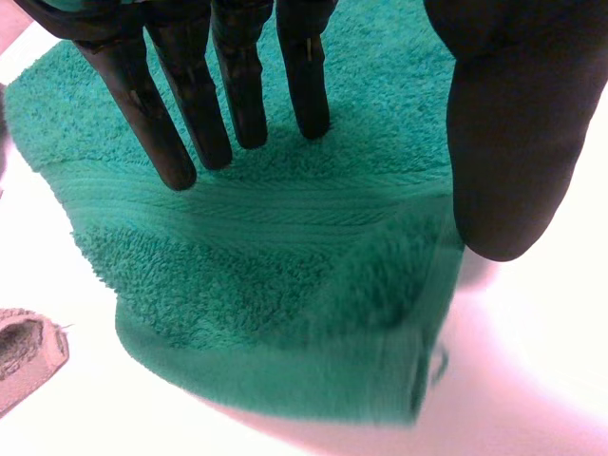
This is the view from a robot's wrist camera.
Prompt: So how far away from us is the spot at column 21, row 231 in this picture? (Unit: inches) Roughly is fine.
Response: That's 10 in.

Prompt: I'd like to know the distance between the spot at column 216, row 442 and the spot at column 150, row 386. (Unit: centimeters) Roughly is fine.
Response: That's roughly 4 cm.

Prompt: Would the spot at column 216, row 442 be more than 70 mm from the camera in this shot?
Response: Yes.

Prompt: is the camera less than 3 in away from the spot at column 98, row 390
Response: No.

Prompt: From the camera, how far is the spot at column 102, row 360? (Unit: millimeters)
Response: Depth: 167 mm.

